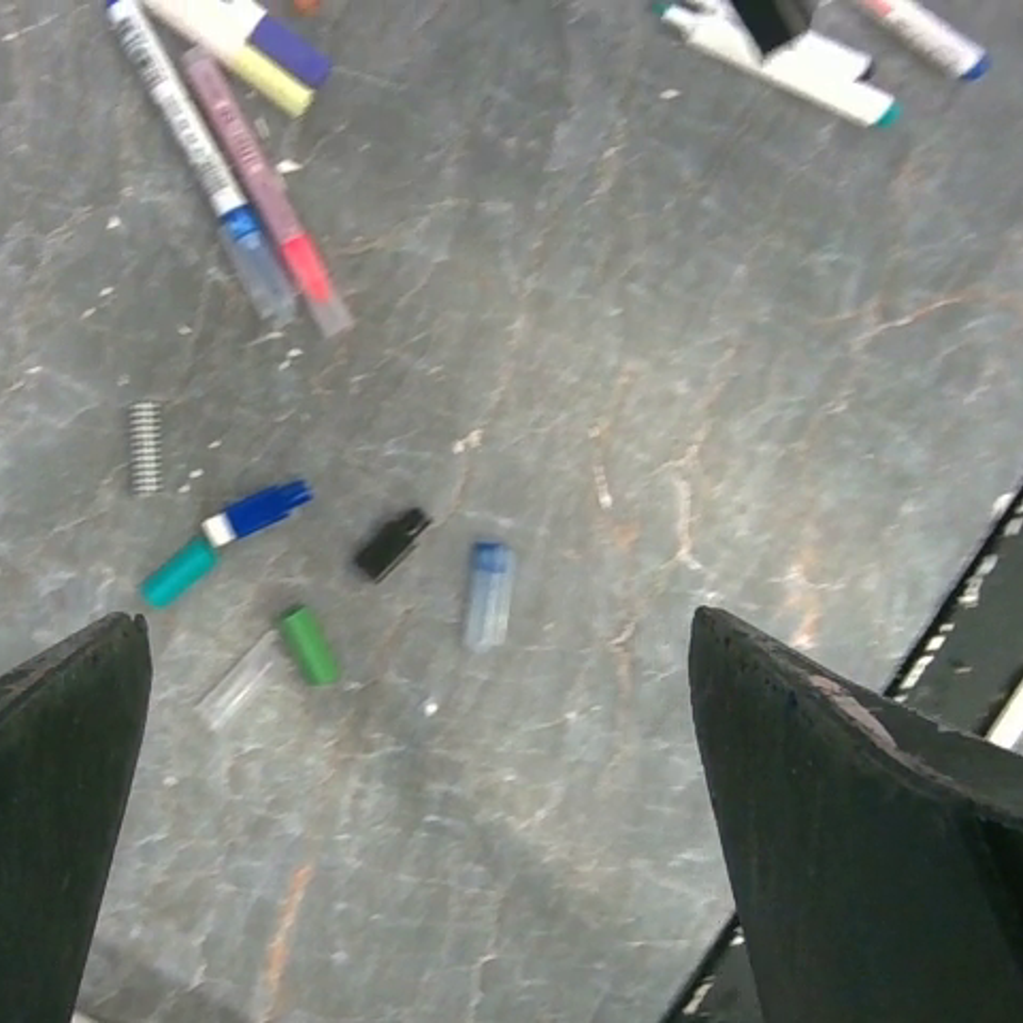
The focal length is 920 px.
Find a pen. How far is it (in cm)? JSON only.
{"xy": [265, 186], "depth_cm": 34.7}
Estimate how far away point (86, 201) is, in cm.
35.1
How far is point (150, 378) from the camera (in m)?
0.356
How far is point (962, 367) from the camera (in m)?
0.394
